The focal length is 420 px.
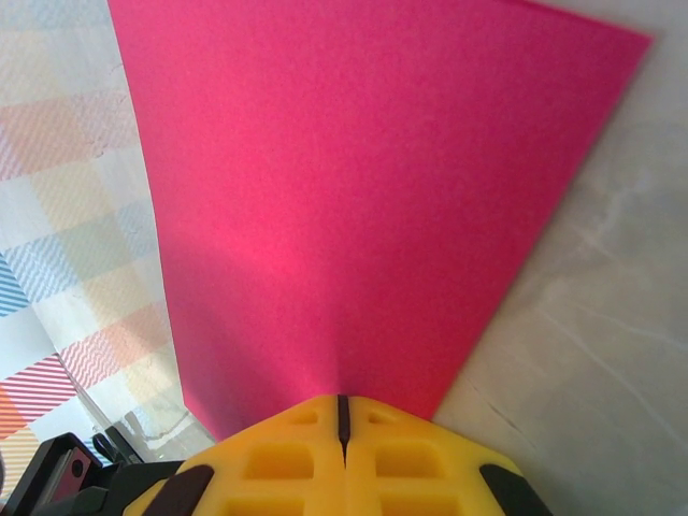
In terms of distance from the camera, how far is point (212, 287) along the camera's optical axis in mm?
120

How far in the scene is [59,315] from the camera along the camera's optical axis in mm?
404

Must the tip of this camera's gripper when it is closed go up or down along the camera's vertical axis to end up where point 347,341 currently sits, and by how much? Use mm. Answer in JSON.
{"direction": "up", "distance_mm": 19}

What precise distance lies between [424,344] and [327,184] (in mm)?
31

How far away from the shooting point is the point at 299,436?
0.234 feet

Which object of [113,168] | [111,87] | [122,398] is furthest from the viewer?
[122,398]

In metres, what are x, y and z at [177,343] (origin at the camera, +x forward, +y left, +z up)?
(0.165, 0.063, -0.033)

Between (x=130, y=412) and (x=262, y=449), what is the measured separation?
0.349 meters

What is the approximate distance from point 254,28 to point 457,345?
5.8cm

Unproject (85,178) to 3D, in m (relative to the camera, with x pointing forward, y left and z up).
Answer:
(0.157, 0.095, 0.030)

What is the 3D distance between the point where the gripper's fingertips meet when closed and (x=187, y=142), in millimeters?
71

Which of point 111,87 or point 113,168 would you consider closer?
point 111,87

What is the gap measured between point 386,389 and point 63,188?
175 mm

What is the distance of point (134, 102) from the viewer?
103 mm

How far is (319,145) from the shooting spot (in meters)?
0.067

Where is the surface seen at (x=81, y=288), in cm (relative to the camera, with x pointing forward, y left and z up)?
(26.1, 16.0, -1.8)

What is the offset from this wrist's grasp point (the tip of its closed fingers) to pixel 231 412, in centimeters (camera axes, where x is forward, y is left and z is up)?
(6.2, 4.1, -2.1)

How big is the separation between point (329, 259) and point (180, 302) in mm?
85

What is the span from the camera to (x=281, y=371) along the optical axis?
0.112 metres

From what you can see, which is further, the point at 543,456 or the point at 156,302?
the point at 156,302

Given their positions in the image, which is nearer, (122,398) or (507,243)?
(507,243)

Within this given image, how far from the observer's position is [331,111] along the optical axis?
0.204ft

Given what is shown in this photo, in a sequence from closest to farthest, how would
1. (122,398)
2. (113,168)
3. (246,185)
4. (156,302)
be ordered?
(246,185), (113,168), (156,302), (122,398)

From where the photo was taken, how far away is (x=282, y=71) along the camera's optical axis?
0.066m

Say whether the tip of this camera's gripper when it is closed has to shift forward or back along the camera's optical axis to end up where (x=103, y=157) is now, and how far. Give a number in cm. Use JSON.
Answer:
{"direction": "forward", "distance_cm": 4.1}

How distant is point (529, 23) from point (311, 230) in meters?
0.048

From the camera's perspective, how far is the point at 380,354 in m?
0.080
